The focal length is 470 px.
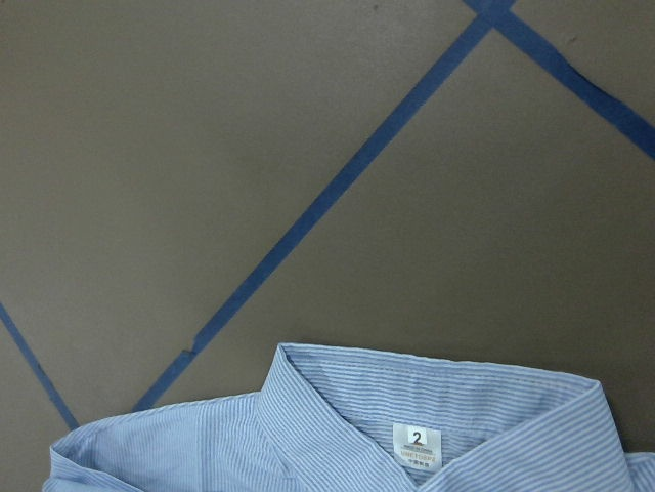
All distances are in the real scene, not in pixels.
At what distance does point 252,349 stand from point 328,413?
61mm

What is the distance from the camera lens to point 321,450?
0.266 metres

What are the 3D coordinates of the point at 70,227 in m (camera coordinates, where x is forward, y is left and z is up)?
(0.352, 0.192, 0.013)

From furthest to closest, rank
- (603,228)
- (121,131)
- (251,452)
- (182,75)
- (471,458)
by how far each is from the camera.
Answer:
(121,131)
(182,75)
(251,452)
(471,458)
(603,228)

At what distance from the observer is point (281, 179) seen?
27.9cm

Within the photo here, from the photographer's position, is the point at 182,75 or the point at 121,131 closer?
the point at 182,75

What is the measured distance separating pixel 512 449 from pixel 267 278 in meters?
0.157

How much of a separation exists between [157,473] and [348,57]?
29.0cm

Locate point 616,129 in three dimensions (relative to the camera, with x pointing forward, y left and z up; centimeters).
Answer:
(21.1, -12.9, 5.1)

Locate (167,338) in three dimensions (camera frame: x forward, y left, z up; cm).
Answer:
(31.5, 10.7, -6.3)

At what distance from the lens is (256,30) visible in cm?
28.6

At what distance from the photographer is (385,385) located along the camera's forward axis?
255mm

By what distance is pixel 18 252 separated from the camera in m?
0.377

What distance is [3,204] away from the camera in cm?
38.4

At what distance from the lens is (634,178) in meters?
0.208

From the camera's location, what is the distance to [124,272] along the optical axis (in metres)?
0.330

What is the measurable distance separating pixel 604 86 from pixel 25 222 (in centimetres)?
40.2

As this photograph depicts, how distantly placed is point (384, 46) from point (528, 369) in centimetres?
18.0

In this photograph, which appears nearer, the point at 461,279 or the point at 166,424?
the point at 461,279

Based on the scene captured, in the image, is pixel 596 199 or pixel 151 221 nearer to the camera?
pixel 596 199

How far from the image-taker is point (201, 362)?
303 mm

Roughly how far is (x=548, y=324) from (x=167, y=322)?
0.230m

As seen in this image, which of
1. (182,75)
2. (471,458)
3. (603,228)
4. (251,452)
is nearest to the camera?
(603,228)
